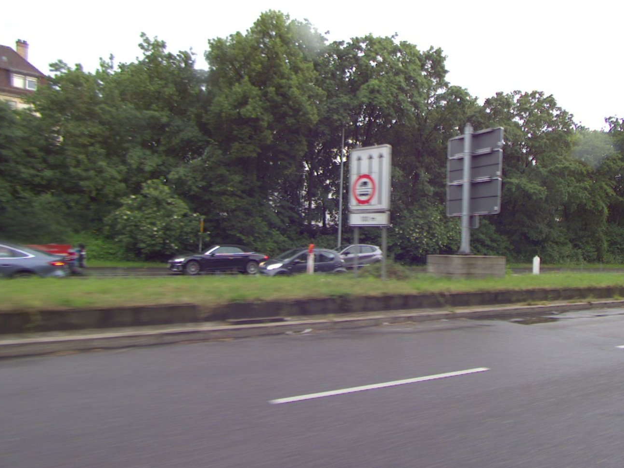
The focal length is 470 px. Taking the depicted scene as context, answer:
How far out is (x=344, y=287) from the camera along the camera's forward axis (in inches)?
422

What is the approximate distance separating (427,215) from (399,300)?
82.9 ft

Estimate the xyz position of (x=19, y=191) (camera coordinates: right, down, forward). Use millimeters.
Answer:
(-15405, -2144, 26355)

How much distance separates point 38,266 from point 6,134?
1617 cm

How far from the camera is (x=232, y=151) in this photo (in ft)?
94.2

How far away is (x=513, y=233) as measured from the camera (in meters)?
40.7

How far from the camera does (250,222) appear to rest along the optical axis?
3022 cm

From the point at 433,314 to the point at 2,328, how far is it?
7.70m

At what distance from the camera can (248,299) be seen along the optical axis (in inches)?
356

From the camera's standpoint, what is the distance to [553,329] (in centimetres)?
865

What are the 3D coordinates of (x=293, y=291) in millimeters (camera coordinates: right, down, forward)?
(-361, 1151, 9890)

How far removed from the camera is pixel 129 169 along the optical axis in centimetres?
2988

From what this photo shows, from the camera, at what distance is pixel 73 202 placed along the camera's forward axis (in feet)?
96.9

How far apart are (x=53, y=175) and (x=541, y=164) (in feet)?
115

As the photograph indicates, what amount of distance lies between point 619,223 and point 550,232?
16.4m

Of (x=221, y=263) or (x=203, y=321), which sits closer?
(x=203, y=321)

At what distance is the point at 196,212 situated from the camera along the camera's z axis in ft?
93.0

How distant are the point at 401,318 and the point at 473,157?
7048mm

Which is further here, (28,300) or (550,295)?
(550,295)

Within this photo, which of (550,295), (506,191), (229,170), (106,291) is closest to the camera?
(106,291)

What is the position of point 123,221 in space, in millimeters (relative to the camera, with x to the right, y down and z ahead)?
(-10513, -629, 27559)

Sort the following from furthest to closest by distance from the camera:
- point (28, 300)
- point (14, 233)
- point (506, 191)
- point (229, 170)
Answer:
1. point (506, 191)
2. point (229, 170)
3. point (14, 233)
4. point (28, 300)

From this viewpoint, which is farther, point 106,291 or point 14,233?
point 14,233
